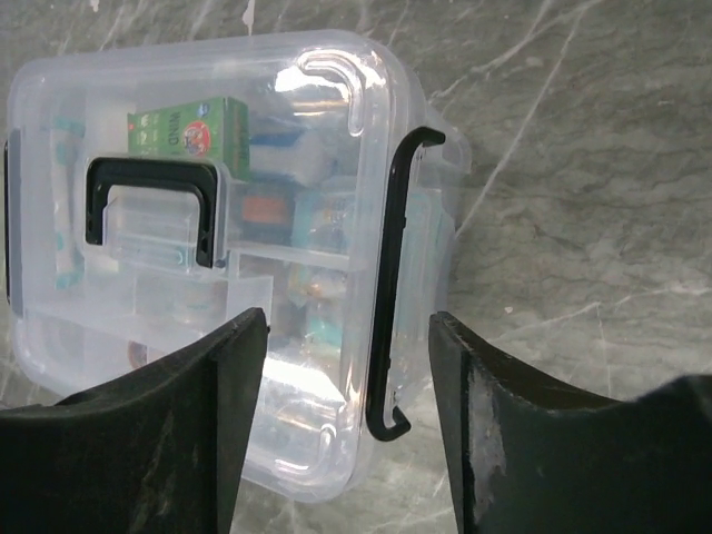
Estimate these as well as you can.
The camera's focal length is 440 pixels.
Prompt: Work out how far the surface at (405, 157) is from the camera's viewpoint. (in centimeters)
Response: 13.7 centimetres from the camera.

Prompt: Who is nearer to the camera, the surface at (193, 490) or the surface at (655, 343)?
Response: Should be the surface at (193, 490).

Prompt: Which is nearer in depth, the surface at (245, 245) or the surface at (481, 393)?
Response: The surface at (481, 393) is closest.

